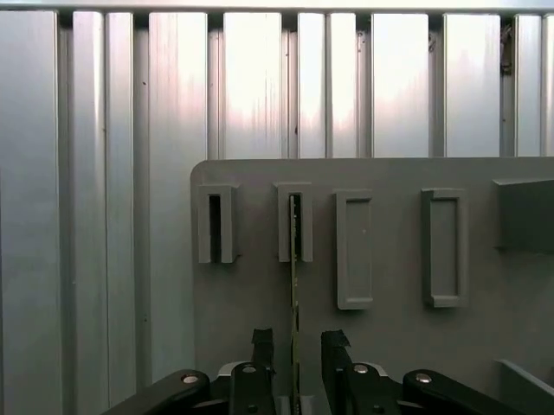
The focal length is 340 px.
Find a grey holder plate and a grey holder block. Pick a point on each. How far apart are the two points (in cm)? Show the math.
Grey holder plate: at (407, 271), depth ≈ 17.7 cm
Grey holder block: at (443, 205), depth ≈ 16.9 cm
Gap in the image plane ≈ 3.8 cm
Depth gap = 17.7 - 16.9 = 0.8 cm
Distance = sqrt(gap in the image plane^2 + depth gap^2) = sqrt(3.8^2 + 0.8^2) = 3.9 cm
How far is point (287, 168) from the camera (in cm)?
17.7
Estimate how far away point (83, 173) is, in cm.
18.3
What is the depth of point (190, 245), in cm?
18.2
